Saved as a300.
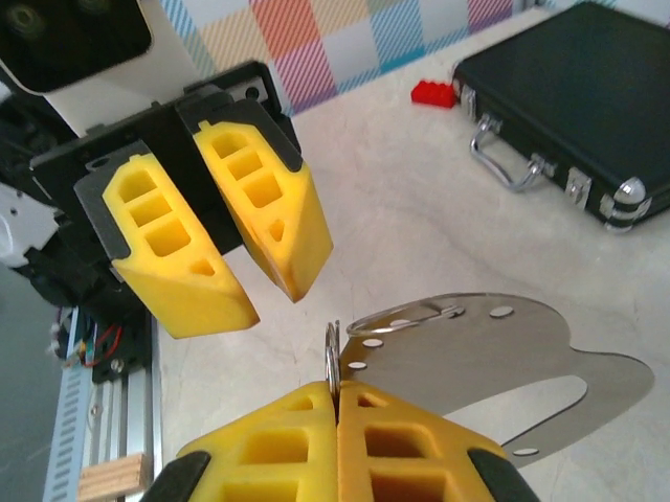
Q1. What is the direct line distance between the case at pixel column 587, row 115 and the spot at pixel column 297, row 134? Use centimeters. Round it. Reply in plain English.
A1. In the real scene, the case at pixel column 587, row 115 and the spot at pixel column 297, row 134 are separated by 40cm, point to point.

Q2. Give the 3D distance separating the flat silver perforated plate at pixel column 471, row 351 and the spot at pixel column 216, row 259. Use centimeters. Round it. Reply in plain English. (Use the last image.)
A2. Measured in 3D, the distance from the flat silver perforated plate at pixel column 471, row 351 to the spot at pixel column 216, row 259 is 8cm.

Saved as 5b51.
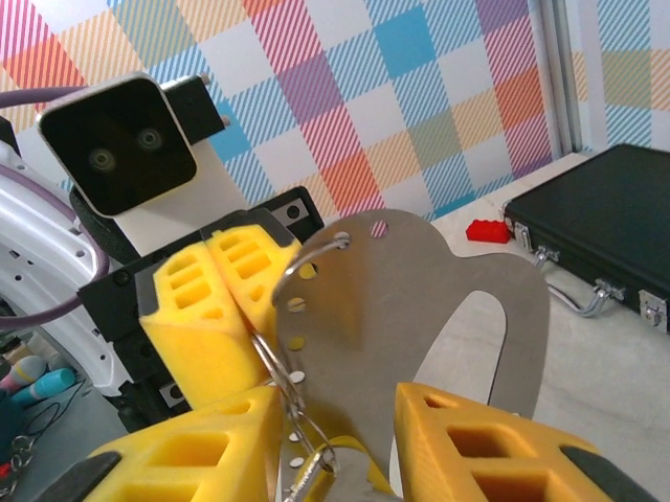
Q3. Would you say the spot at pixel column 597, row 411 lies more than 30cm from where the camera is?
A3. Yes.

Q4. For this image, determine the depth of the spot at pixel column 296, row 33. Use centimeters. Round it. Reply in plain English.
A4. From where the picture was taken, the spot at pixel column 296, row 33 is about 64cm away.

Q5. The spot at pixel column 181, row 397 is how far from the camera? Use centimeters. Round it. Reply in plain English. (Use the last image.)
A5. Looking through the camera, the spot at pixel column 181, row 397 is about 17cm away.

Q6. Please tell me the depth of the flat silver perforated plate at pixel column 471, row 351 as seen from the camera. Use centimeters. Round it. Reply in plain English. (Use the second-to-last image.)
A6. The camera is separated from the flat silver perforated plate at pixel column 471, row 351 by 13cm.

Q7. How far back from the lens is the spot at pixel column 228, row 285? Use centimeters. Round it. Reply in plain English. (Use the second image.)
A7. Seen from the camera, the spot at pixel column 228, row 285 lies at a depth of 11cm.

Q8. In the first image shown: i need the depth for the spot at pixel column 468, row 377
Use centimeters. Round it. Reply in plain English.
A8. The depth of the spot at pixel column 468, row 377 is 14cm.

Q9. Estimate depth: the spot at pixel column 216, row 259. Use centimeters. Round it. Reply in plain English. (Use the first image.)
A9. In camera coordinates, the spot at pixel column 216, row 259 has a depth of 11cm.

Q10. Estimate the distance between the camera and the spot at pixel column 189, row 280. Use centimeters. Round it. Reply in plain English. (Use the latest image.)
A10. Looking through the camera, the spot at pixel column 189, row 280 is about 12cm away.

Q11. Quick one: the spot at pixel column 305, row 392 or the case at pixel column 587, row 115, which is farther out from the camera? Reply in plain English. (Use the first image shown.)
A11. Looking at the case at pixel column 587, row 115 and the spot at pixel column 305, row 392, the one further back is the case at pixel column 587, row 115.

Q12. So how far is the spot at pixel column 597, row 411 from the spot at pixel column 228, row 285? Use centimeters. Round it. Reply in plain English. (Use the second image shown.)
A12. The distance from the spot at pixel column 597, row 411 to the spot at pixel column 228, row 285 is 39cm.

